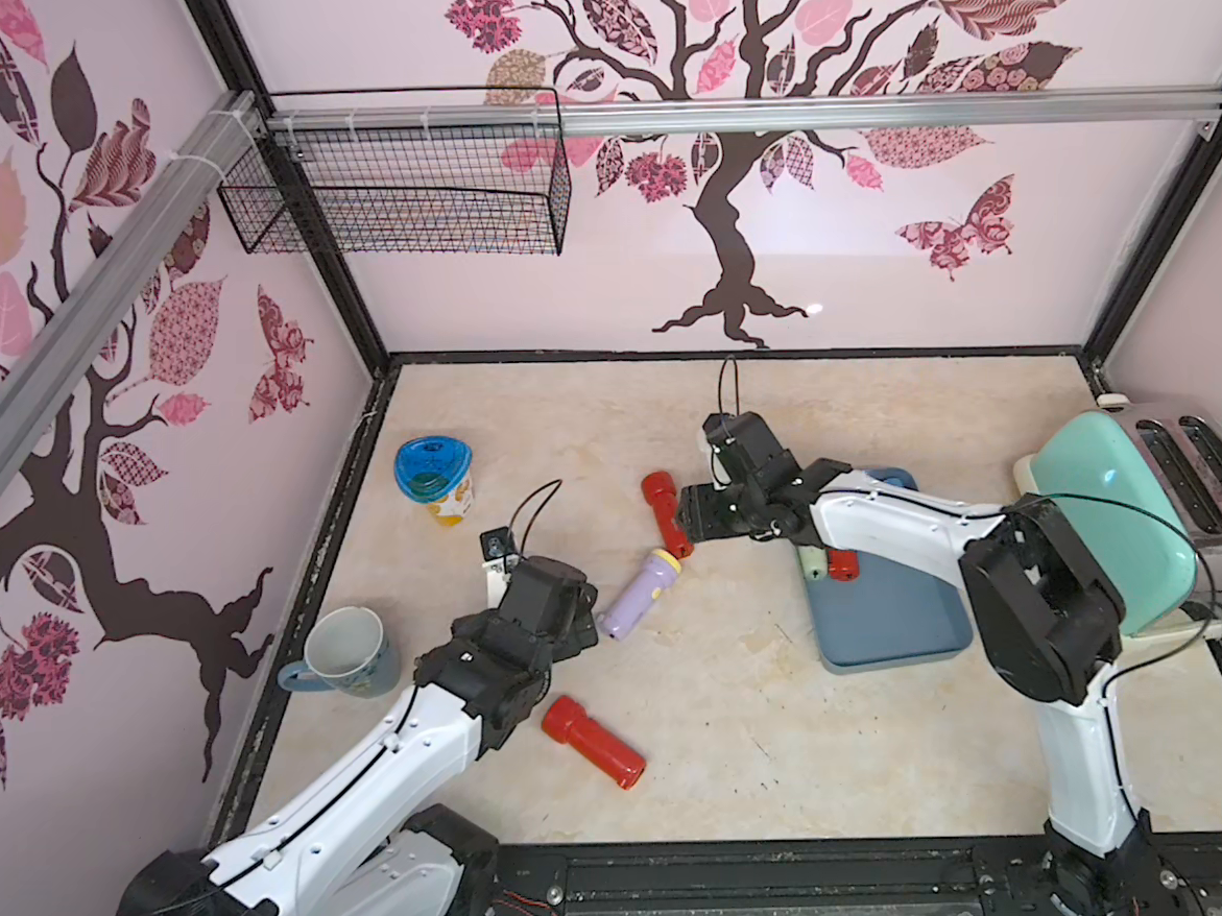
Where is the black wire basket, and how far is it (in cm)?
(289, 191), 97.6 cm
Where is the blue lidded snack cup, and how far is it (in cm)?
(432, 469), 96.1 cm
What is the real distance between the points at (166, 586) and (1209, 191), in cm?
134.5
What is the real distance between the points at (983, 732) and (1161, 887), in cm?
20.7
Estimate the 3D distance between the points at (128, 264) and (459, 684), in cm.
50.2
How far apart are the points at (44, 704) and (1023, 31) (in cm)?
120.3
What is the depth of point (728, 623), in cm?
94.6
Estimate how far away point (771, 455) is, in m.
0.773
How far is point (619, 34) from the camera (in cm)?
88.8
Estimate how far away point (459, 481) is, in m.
0.973
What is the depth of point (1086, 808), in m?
0.623
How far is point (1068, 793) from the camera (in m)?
0.630
